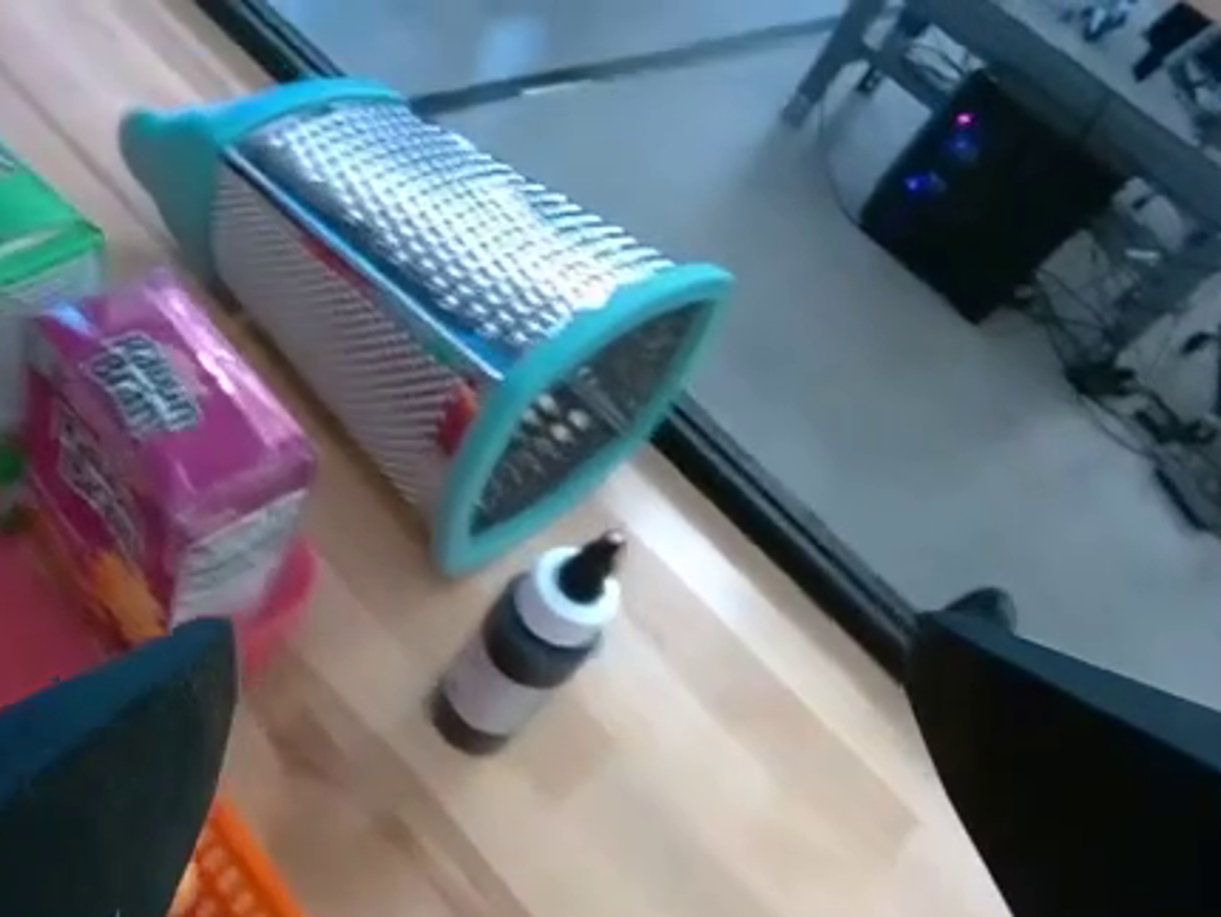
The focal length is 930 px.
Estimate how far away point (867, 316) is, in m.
2.37
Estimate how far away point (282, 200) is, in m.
0.35
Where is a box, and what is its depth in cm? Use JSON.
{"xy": [168, 452], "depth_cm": 21.5}
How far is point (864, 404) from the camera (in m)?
2.15
